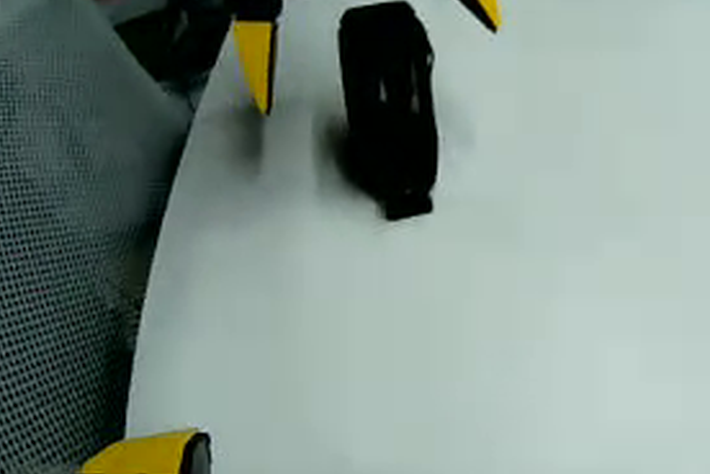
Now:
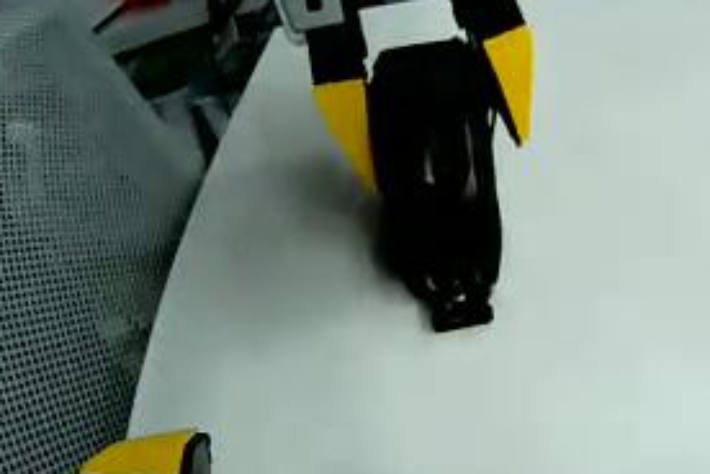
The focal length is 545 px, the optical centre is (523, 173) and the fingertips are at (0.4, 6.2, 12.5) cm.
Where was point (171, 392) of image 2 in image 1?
[163, 358]
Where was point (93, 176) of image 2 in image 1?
[94, 142]
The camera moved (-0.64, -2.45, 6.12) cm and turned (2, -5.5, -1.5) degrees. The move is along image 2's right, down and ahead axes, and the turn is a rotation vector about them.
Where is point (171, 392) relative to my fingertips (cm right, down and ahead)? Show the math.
Match in image 1: (163, 358)
Lens distortion: too large to triangulate
Estimated depth ≈ 17.3 cm
Right of the camera ≈ -14.2 cm
Down from the camera ≈ 8.8 cm
From the fingertips = (right, down, depth) - fingertips = (-14.2, 8.8, 17.3) - (0.4, 6.2, 12.5) = (-14.6, 2.6, 4.8) cm
Between the fingers? no
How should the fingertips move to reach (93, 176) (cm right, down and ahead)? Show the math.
Match in image 1: (94, 142)
Lens distortion: too large to triangulate
Estimated depth ≈ 22.7 cm
Right of the camera ≈ -23.1 cm
Down from the camera ≈ 0.2 cm
From the fingertips = (right, down, depth) - fingertips = (-23.1, 0.2, 22.7) - (0.4, 6.2, 12.5) = (-23.5, -6.0, 10.2) cm
Between the fingers? no
